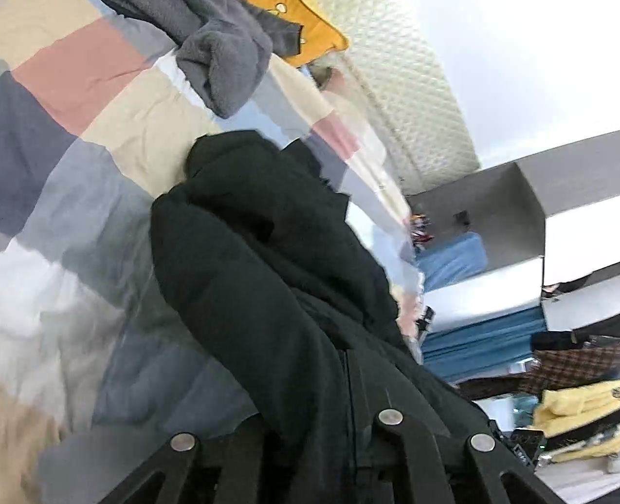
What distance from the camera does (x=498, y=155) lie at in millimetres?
1446

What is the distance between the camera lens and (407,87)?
1165 millimetres

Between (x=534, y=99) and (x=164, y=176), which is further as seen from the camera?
(x=534, y=99)

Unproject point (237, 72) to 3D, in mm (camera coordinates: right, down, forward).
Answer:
(-149, -362, 511)

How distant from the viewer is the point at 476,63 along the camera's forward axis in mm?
1059

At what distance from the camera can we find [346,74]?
114.5 centimetres

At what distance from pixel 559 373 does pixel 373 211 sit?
108.8 centimetres

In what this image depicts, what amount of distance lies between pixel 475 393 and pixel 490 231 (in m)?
1.007

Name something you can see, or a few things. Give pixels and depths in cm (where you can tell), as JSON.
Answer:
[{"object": "large black puffer jacket", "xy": [266, 271]}, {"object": "grey fleece garment", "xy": [208, 42], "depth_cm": 44.6}, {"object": "patchwork quilt", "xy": [43, 105]}, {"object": "clothes rack", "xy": [592, 389]}, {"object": "yellow garment", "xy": [296, 13]}]

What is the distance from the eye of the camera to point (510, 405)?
1551 millimetres

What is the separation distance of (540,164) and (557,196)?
0.841 ft

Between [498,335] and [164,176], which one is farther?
[498,335]

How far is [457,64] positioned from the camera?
1.087m

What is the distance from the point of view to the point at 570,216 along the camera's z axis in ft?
3.518

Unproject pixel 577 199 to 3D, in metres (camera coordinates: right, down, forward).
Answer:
(1.320, -0.307, 1.031)

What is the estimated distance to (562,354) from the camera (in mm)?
897

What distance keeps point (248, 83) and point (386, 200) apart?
776mm

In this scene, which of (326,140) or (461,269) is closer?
(326,140)
